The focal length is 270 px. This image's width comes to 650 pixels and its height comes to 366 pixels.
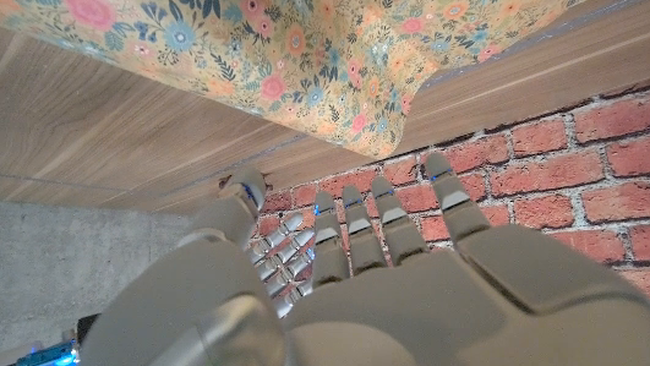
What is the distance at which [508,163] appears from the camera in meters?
0.576

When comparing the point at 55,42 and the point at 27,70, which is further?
the point at 27,70

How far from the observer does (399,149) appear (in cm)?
66.7

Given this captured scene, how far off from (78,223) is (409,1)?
39.00 inches

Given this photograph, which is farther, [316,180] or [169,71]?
[316,180]

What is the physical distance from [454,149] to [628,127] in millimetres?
283

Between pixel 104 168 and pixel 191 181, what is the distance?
0.179m

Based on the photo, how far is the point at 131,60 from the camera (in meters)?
0.197

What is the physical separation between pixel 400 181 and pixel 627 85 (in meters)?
0.425

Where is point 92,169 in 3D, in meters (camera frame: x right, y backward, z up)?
(-0.471, -0.558, 0.023)

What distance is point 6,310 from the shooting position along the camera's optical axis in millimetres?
643

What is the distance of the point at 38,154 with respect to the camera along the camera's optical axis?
477mm

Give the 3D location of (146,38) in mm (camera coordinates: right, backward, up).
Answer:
(-116, -184, 85)

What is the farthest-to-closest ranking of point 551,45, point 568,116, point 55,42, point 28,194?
point 28,194, point 568,116, point 551,45, point 55,42

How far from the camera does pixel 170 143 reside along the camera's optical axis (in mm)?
495

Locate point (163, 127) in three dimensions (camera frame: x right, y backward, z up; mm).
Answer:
(-256, -440, 79)

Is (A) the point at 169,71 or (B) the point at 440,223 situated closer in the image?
(A) the point at 169,71

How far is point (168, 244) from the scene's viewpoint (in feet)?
3.259

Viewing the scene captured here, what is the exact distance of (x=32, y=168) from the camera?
521 millimetres

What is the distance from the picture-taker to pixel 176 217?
104.5cm

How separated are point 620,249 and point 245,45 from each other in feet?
2.189

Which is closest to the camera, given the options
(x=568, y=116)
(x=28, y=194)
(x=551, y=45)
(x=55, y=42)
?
(x=55, y=42)

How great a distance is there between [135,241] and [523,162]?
112.1cm
